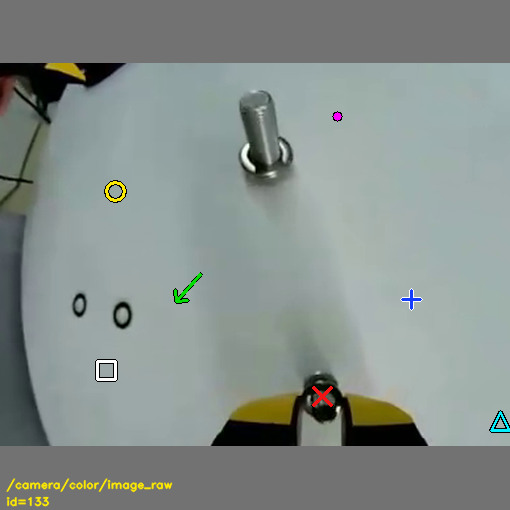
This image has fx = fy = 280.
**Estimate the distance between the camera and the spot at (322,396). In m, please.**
Around 0.114 m

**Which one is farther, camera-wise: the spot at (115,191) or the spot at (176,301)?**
The spot at (115,191)

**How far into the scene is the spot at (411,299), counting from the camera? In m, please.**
Around 0.151 m

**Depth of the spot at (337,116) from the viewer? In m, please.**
Around 0.204 m

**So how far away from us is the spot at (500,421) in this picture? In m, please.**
Around 0.109 m

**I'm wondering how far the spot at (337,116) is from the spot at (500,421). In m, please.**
Around 0.268 m

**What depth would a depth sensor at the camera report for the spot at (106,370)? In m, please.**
Around 0.174 m

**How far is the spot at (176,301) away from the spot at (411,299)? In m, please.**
Around 0.151 m

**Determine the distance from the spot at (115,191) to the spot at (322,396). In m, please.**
Around 0.222 m

